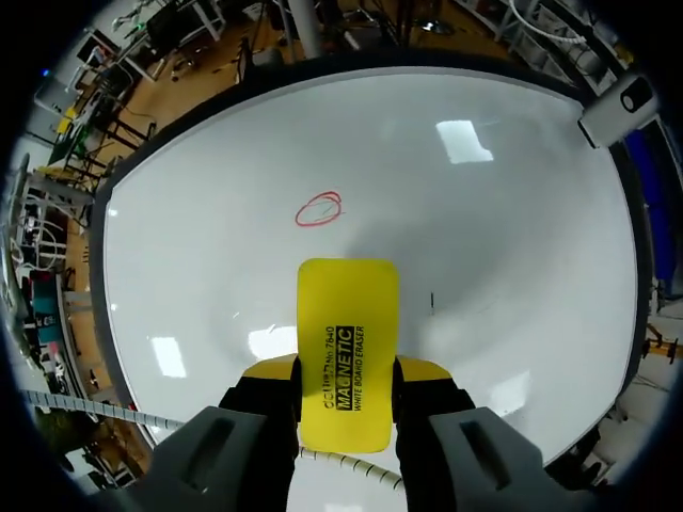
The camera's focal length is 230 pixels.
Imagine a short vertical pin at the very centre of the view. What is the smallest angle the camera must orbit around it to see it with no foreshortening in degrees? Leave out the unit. 82
